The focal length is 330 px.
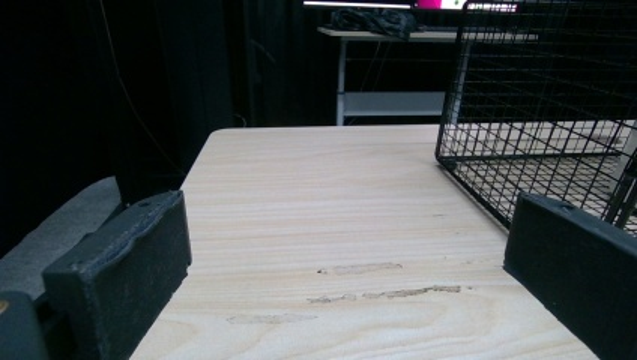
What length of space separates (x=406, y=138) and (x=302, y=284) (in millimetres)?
323

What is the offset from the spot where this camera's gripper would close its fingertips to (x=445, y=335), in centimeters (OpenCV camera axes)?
(6.0, 7.7, 6.4)

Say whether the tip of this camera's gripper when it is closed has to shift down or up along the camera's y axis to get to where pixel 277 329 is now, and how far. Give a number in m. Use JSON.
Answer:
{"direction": "down", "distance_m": 0.076}

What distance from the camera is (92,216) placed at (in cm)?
130.8

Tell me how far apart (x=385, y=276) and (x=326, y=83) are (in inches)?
81.19

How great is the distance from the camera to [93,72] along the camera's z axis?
119.9 centimetres

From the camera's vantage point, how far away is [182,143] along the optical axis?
1564 millimetres

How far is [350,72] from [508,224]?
2.099 meters

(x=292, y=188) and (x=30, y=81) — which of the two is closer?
(x=292, y=188)

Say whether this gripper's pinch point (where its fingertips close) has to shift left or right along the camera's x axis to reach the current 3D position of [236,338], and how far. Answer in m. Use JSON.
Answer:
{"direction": "left", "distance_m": 0.054}

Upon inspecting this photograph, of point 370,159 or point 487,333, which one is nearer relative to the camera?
point 487,333

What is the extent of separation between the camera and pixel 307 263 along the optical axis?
23.3cm

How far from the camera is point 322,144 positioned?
1.496 ft

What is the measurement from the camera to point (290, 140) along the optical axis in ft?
1.538

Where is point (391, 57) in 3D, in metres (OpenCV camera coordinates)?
(0.492, -0.833, 2.207)

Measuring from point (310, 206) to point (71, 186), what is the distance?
1.439 meters

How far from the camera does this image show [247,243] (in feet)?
0.834

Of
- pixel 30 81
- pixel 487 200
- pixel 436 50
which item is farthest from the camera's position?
pixel 436 50

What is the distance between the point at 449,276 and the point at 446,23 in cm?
205.1

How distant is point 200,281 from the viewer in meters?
0.216

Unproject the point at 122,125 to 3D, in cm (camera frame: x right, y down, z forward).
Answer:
(-79.0, -22.2, 130.5)

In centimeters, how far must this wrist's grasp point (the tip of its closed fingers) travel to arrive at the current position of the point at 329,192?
21.7

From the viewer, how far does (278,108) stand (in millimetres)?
2101

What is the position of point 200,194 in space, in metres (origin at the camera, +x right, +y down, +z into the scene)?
(-0.119, 0.014, 0.328)

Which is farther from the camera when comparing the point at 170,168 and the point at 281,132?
the point at 170,168

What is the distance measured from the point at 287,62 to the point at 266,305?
6.542 ft

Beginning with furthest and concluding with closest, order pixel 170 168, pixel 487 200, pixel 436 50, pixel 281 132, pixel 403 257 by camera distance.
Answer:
pixel 436 50 → pixel 170 168 → pixel 281 132 → pixel 487 200 → pixel 403 257
